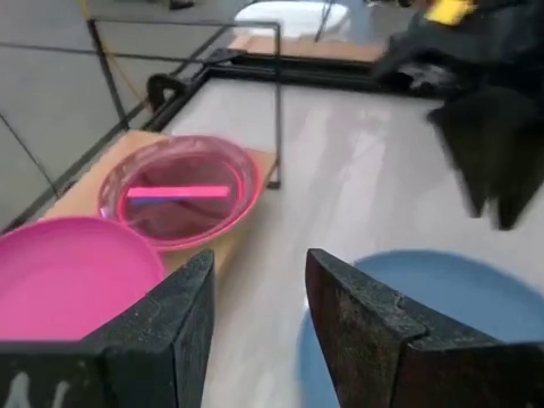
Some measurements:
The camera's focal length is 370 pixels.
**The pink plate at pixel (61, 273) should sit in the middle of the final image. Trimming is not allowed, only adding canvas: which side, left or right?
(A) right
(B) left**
B

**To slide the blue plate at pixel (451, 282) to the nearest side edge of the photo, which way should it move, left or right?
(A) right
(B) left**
A

